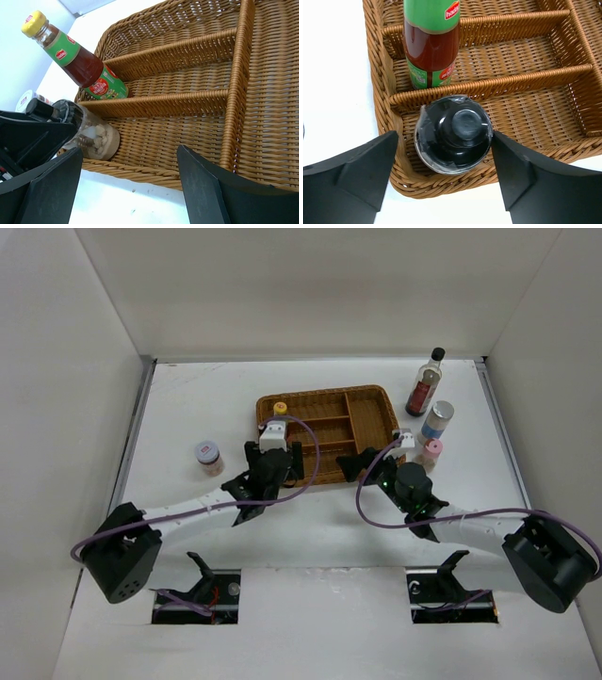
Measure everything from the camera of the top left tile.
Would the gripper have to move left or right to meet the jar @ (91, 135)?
Left.
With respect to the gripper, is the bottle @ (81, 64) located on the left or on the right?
Left.
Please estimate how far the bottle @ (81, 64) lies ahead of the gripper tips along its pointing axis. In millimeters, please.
Approx. 163 mm.
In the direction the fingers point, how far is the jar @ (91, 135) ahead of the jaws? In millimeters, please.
Approx. 89 mm.
